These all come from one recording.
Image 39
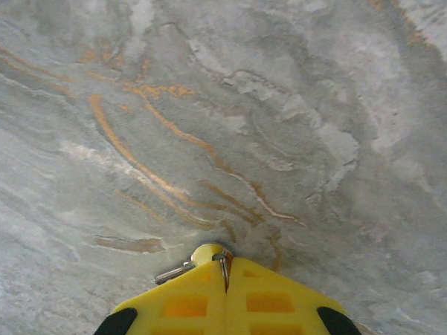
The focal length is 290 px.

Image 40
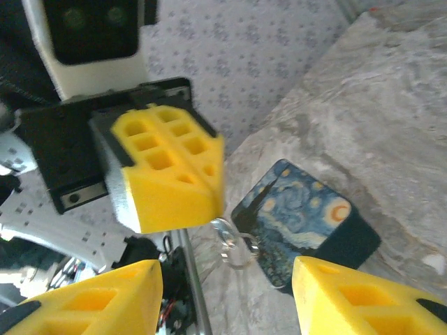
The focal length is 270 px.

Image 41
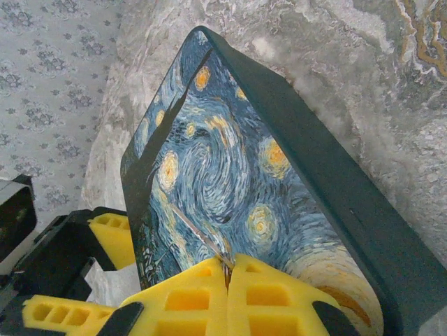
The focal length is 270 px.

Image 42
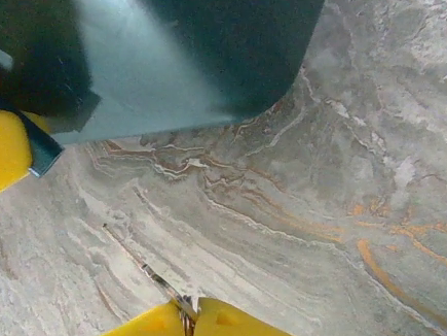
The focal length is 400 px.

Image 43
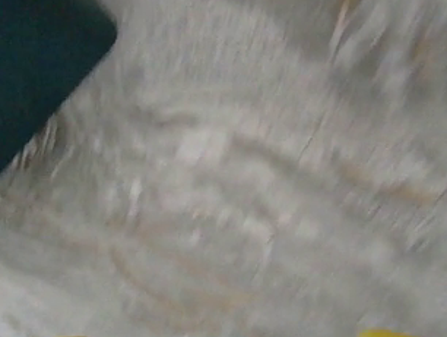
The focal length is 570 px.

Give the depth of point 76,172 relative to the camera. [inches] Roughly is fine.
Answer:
10 in.
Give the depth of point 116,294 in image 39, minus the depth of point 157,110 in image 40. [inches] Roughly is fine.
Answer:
-1 in.
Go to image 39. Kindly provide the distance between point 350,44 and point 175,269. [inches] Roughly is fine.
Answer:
3 in.
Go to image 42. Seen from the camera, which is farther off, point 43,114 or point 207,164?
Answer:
Point 207,164.
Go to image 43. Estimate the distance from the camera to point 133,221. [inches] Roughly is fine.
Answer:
10 in.
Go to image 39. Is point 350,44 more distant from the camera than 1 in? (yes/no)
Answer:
Yes.
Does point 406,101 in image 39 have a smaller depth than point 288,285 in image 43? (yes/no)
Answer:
Yes.
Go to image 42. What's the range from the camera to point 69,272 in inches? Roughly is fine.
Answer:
9 in.
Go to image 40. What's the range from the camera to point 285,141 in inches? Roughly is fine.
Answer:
23 in.
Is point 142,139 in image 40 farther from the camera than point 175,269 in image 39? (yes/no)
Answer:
Yes.
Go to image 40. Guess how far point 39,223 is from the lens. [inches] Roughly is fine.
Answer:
16 in.
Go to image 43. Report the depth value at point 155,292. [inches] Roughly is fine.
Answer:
9 in.
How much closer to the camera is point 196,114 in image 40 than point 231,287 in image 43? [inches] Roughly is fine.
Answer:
3 in.
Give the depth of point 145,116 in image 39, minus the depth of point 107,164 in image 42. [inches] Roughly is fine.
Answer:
-5 in.
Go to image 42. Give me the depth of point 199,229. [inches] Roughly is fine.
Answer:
7 in.
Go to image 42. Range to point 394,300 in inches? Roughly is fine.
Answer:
5 in.
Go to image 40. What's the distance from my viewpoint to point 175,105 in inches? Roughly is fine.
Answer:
6 in.
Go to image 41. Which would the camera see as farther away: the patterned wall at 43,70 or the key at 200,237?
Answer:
The patterned wall.
